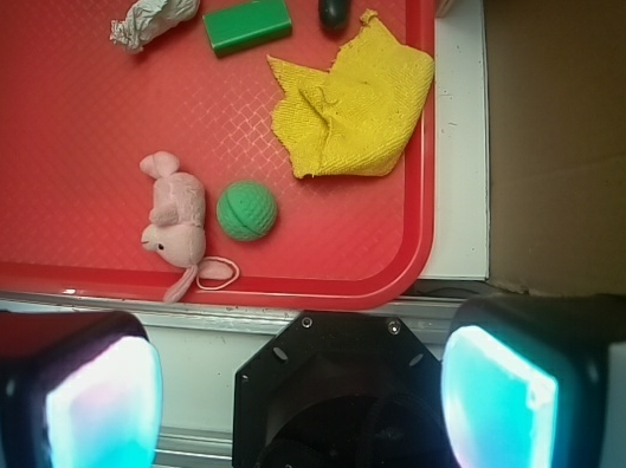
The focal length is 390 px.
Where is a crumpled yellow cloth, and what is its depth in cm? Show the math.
Location: (349, 108)
Edge pixels: (278, 139), (433, 65)
Size in the image = √((433 − 278)² + (139 − 65)²) = 172 px
Actual size ≈ 11.2 cm
Depth = focal length × actual size / size in the image = 390 × 11.2 / 172 = 25.4 cm
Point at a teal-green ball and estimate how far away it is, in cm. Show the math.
Location: (246, 210)
Edge pixels: (217, 211), (277, 211)
Size in the image = 277 − 217 = 60 px
Actual size ≈ 3.8 cm
Depth = focal length × actual size / size in the image = 390 × 3.8 / 60 = 24.7 cm
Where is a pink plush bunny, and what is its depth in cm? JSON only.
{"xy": [174, 220], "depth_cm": 24.2}
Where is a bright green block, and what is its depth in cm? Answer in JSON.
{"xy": [249, 26], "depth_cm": 26.5}
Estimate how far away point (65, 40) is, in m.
0.279
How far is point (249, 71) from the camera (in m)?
0.272
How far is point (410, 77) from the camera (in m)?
0.251
